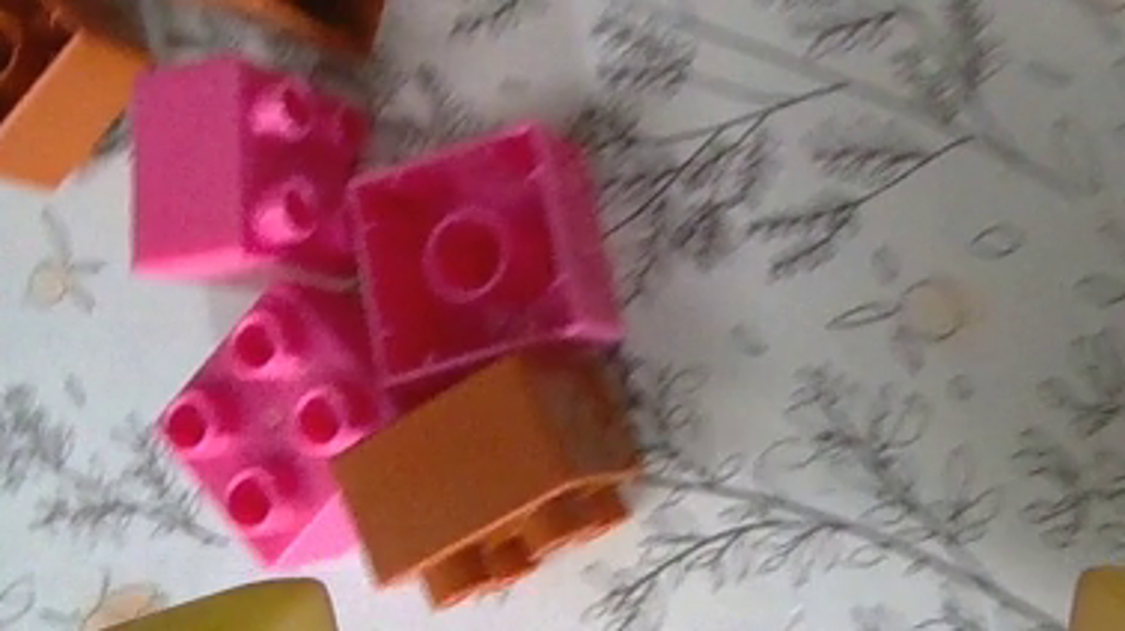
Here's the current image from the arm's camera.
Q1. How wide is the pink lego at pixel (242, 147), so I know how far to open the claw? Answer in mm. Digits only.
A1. 33

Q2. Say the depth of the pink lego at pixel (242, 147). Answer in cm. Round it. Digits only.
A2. 17

